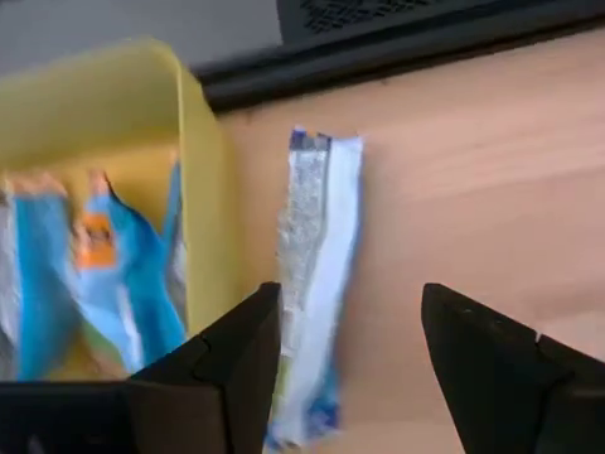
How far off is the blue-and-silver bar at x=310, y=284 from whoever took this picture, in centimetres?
approximately 17 centimetres
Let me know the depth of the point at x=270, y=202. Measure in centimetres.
approximately 20 centimetres
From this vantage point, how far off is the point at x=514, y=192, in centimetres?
approximately 17 centimetres
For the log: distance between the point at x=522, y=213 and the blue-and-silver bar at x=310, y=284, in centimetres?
approximately 9 centimetres
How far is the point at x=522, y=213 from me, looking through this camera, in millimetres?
approximately 168 millimetres
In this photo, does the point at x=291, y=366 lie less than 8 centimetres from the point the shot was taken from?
nope
